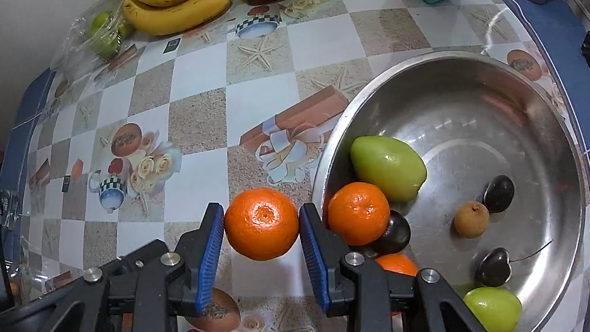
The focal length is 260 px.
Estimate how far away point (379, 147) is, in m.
0.151
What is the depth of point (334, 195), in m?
0.145
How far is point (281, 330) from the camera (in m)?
0.155
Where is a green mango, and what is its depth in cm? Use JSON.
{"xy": [387, 168], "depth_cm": 14.4}
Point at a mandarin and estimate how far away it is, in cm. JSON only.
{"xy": [261, 223], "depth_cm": 11.5}
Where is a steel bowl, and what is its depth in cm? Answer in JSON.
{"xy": [450, 60], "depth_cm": 15.2}
